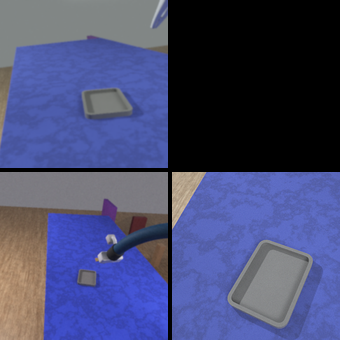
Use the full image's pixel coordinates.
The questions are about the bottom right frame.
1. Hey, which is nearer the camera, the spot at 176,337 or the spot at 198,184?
spot at 176,337
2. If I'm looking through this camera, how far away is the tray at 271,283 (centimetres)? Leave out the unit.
33.5
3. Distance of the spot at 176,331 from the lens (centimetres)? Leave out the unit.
31.9
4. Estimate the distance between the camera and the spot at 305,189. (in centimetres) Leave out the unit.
44.9
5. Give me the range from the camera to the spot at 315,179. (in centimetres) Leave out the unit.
46.3
